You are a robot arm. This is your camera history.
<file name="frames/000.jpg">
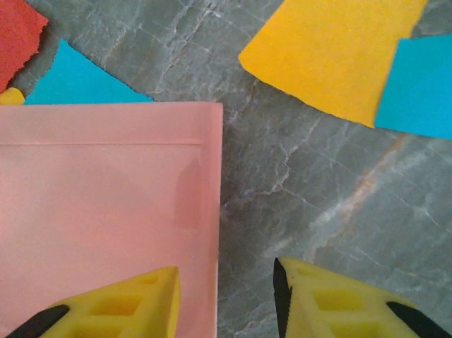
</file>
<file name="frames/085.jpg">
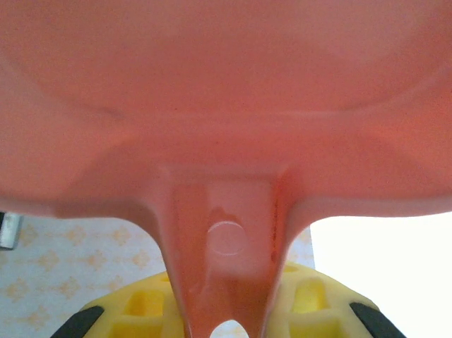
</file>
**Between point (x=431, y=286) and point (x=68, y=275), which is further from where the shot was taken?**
point (x=68, y=275)

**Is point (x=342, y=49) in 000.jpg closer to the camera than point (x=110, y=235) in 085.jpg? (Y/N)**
Y

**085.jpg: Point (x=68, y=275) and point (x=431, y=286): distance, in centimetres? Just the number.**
91

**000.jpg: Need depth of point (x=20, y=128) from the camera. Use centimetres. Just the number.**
11

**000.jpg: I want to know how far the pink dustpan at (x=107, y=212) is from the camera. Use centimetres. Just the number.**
12

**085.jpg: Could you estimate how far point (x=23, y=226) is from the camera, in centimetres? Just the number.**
75

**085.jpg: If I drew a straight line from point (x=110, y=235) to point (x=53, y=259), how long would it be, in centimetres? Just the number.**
15

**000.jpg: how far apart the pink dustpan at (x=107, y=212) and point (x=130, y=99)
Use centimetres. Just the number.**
5

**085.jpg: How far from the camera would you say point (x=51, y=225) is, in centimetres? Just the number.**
77

